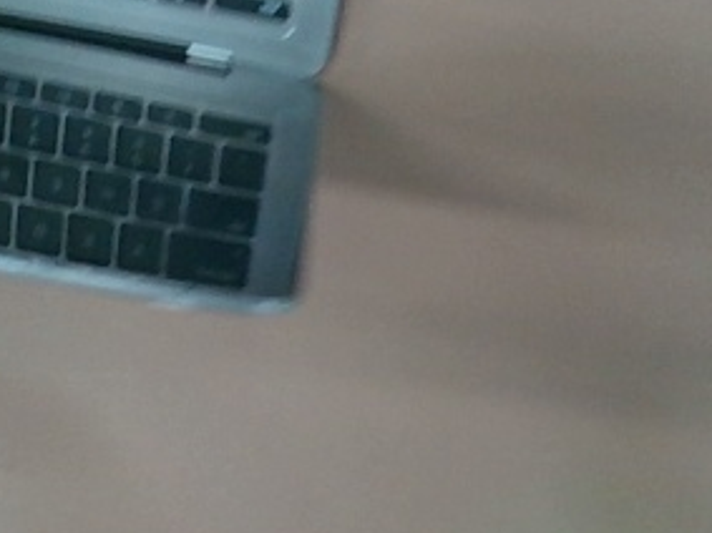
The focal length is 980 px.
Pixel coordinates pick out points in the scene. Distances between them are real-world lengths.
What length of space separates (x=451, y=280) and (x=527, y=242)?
34 mm

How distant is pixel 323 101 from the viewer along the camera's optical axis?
0.37 m

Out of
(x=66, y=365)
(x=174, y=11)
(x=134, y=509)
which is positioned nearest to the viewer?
(x=174, y=11)

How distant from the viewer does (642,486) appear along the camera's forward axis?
0.46 metres

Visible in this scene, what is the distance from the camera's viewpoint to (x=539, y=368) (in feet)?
1.40

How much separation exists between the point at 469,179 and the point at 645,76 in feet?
0.24

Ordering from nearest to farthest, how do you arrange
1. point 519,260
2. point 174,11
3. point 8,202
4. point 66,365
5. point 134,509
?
point 174,11, point 8,202, point 519,260, point 66,365, point 134,509

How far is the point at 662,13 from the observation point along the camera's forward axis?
0.35m

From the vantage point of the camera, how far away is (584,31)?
0.36m

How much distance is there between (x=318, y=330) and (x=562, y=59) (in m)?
0.15

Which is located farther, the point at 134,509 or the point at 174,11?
the point at 134,509

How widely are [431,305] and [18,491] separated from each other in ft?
0.73

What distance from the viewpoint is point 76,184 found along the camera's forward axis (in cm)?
37.2

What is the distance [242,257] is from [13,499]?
18.7 centimetres

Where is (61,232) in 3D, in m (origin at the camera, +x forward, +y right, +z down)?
(0.380, -0.115, -0.013)

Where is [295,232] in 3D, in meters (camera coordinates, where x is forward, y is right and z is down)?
(0.383, -0.023, -0.013)

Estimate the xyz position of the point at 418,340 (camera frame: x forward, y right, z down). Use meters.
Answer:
(0.420, 0.027, 0.032)

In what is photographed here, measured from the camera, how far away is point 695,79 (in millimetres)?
365

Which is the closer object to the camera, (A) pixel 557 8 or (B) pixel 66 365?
(A) pixel 557 8

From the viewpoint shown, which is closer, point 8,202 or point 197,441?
point 8,202

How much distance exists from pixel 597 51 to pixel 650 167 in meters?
0.05

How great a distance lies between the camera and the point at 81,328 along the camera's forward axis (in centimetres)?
41.9

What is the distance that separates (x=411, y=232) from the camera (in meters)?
0.40
